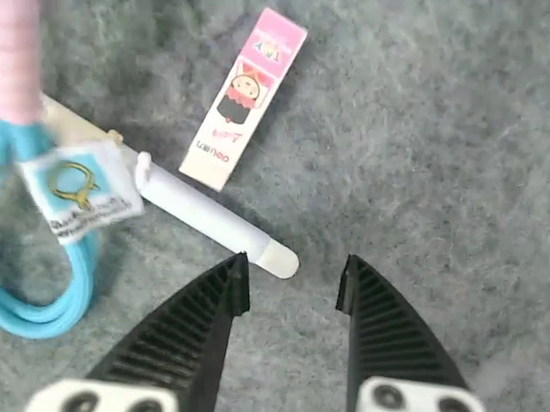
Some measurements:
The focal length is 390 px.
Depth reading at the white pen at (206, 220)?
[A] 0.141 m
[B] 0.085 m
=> A
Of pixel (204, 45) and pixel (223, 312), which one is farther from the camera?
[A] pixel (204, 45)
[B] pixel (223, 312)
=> A
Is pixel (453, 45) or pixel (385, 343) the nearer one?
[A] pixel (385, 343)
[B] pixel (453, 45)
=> A
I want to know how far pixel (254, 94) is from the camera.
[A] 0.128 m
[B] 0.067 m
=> A
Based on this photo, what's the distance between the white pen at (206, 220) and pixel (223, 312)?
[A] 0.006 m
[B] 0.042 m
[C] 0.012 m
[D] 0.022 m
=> B
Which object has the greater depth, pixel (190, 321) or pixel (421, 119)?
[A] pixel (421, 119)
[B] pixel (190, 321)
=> A
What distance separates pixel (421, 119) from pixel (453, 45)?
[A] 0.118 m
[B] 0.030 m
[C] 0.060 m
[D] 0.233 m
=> B
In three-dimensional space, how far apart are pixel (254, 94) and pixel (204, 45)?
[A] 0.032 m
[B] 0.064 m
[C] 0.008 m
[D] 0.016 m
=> A
